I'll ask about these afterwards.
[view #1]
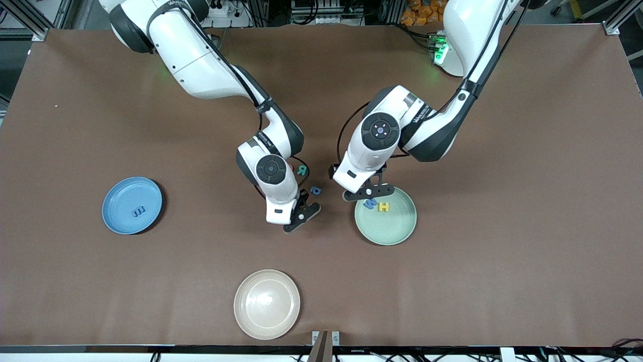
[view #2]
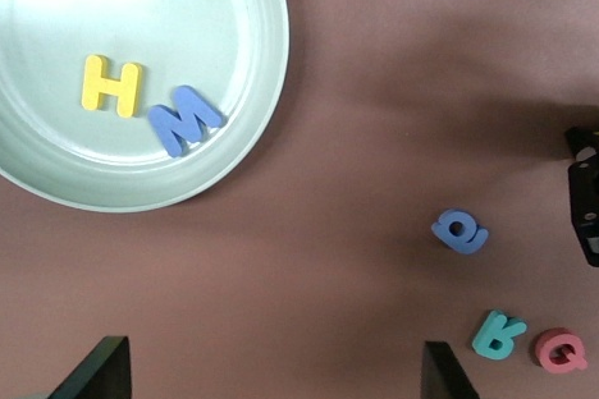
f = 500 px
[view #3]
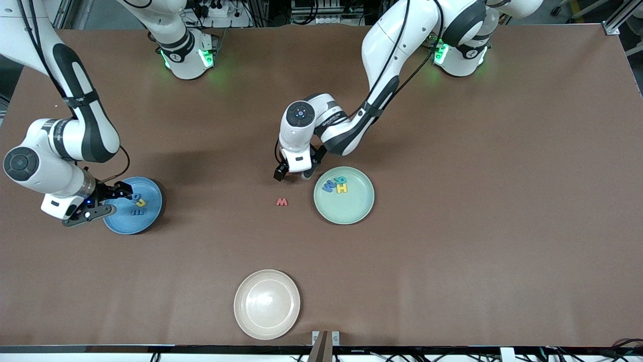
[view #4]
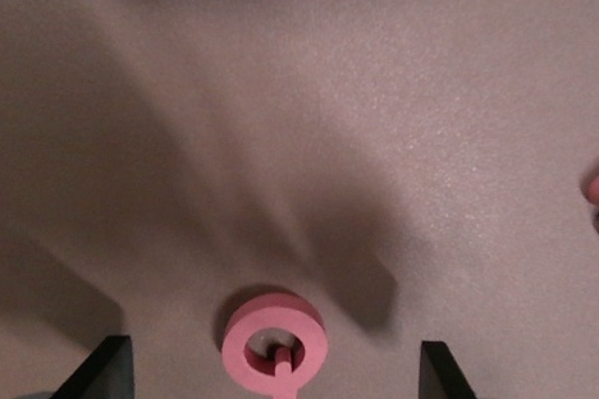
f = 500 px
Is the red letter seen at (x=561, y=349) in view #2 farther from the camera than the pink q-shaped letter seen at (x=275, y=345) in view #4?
Yes.
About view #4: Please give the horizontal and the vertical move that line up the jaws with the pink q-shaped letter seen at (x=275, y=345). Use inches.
0.0 inches to the left, 0.4 inches up.
